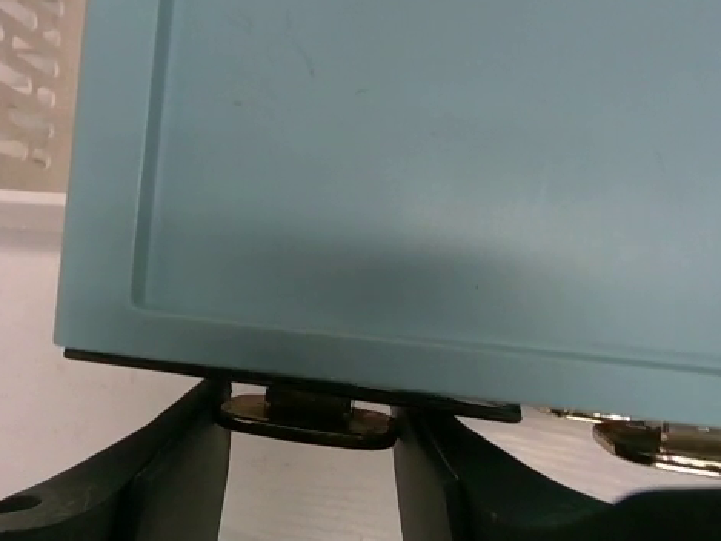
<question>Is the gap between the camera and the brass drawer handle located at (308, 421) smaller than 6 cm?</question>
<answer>no</answer>
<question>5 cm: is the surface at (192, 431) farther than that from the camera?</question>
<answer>yes</answer>
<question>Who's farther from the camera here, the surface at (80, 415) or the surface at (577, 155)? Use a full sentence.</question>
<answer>In this photo, of the surface at (80, 415) and the surface at (577, 155), the more distant one is the surface at (80, 415).</answer>
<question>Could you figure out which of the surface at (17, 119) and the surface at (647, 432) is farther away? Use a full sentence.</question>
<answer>As for the surface at (17, 119) and the surface at (647, 432), the farther away is the surface at (17, 119).</answer>
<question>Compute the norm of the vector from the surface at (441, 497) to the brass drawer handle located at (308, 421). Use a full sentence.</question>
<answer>Between the surface at (441, 497) and the brass drawer handle located at (308, 421), the distance is 4.4 cm.</answer>
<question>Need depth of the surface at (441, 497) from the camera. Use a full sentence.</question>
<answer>The surface at (441, 497) has a depth from the camera of 8.1 cm.</answer>
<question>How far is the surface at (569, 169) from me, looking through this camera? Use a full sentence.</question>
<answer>Looking through the camera, the surface at (569, 169) is about 9.6 cm away.</answer>
